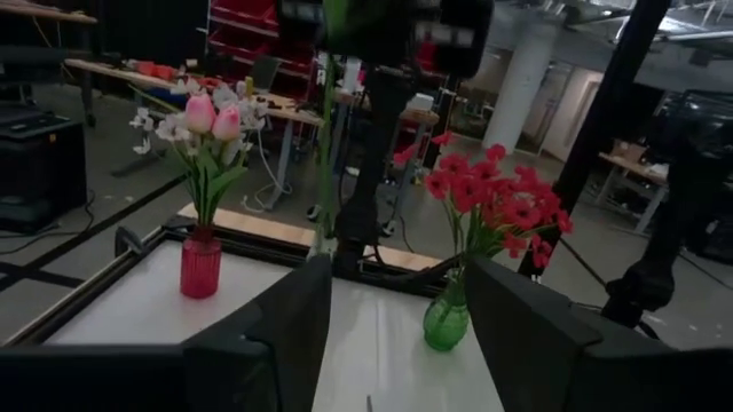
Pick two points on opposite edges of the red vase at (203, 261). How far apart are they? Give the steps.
Actual span: about 5.8 cm
Endpoints: (182, 260), (220, 263)
Apparent span = sqrt((220 - 182)^2 + (263 - 260)^2) = 38 px
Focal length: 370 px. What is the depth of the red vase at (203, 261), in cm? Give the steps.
Depth = focal length * actual span / apparent span = 370 * 5.8 / 38 = 56.5 cm
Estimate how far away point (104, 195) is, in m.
2.503
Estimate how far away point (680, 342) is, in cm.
256.1
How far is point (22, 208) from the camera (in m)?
1.949
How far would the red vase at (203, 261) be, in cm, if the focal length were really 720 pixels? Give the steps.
Depth = focal length * actual span / apparent span = 720 * 5.8 / 38 = 109.9 cm
